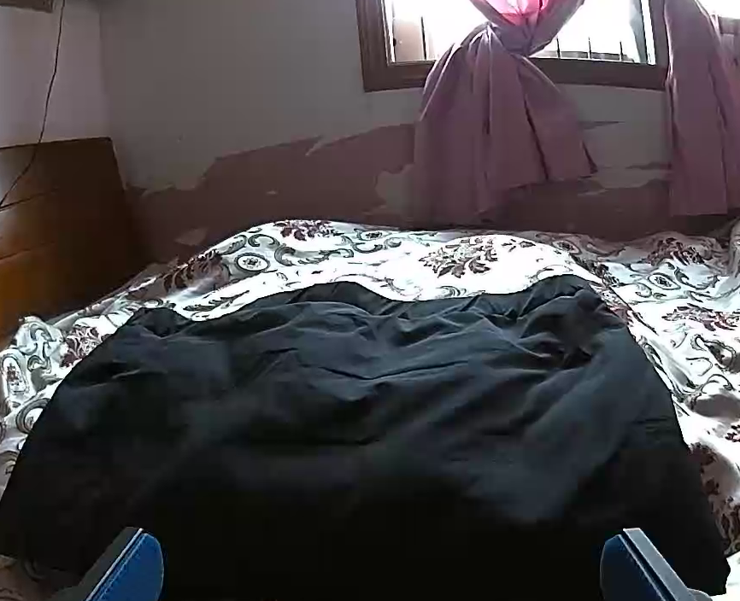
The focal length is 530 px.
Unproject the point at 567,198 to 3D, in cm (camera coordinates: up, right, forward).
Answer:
(32.9, 60.0, 152.6)

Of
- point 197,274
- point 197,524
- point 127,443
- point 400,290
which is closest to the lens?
point 197,524

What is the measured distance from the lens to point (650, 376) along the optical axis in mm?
326

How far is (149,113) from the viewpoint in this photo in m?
1.788

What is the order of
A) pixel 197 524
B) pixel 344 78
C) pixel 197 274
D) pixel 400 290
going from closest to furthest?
pixel 197 524, pixel 400 290, pixel 197 274, pixel 344 78

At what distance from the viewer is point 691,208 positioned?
1.420m

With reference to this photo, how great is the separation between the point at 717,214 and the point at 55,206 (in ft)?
6.818

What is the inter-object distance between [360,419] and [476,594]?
0.448 ft

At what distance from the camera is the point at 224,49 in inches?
65.92

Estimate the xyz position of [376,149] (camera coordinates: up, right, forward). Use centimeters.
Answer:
(48.8, 1.9, 165.3)

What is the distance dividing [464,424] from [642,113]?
4.984ft

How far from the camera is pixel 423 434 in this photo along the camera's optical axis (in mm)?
328

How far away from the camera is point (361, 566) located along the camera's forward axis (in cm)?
27.6

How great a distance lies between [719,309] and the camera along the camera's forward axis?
2.953ft

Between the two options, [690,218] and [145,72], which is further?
[145,72]

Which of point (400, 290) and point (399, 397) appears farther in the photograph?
point (400, 290)

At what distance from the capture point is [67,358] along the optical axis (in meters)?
0.902

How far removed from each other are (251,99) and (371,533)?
170.4cm

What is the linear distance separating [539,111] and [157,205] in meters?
1.379

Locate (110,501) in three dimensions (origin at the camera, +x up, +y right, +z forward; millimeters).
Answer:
(-132, -181, 312)

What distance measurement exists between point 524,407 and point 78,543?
1.064ft

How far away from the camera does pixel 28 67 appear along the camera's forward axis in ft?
4.506

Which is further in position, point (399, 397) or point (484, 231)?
point (484, 231)
